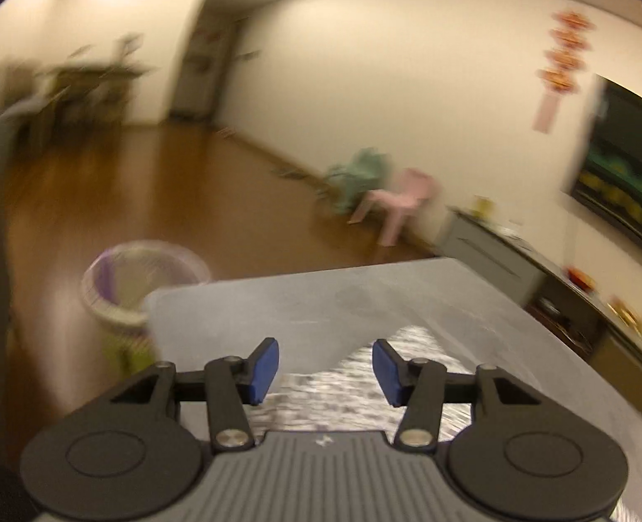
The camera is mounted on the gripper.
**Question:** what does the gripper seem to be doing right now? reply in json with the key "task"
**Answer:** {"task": "unclear, the gripper is open and holding nothing, near a grey surface"}

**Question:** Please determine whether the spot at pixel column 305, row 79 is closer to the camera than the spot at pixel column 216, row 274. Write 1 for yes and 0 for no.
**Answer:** 0

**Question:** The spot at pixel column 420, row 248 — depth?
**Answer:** The spot at pixel column 420, row 248 has a depth from the camera of 2.14 meters.

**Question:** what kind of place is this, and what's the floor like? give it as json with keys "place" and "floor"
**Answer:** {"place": "room in a home", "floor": "shiny brown"}

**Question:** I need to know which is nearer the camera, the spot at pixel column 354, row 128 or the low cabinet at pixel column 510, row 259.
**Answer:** Measured from the camera, the closer of the spot at pixel column 354, row 128 and the low cabinet at pixel column 510, row 259 is the low cabinet at pixel column 510, row 259.

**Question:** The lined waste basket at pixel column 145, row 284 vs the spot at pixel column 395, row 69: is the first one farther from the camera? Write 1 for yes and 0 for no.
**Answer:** 0

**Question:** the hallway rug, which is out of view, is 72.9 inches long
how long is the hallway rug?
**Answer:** the hallway rug is 72.9 inches long.

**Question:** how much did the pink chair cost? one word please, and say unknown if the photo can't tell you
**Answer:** unknown

